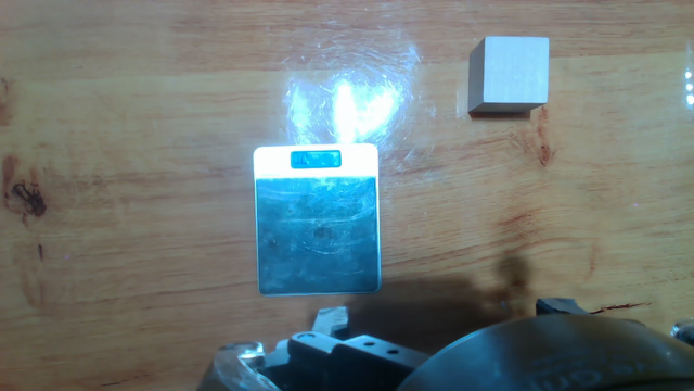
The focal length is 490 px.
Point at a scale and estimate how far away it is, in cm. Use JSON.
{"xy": [317, 179], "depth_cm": 41.4}
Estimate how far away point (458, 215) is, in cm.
42.6
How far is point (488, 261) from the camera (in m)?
0.427
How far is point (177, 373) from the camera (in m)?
0.429
